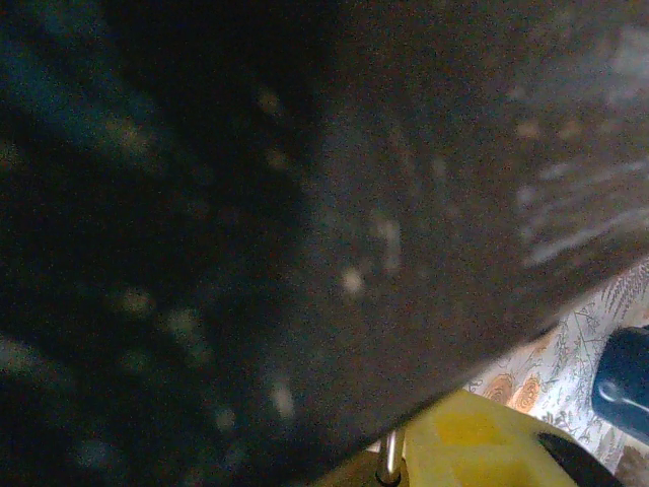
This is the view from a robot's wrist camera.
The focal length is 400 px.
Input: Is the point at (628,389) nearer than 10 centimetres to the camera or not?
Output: No.
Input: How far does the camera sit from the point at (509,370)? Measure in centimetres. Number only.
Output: 22.2
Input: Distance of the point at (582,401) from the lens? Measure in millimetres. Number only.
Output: 315
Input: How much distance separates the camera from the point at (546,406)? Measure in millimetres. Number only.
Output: 270
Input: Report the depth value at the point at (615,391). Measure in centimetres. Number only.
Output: 30.2
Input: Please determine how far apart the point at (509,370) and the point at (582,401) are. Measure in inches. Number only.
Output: 5.8
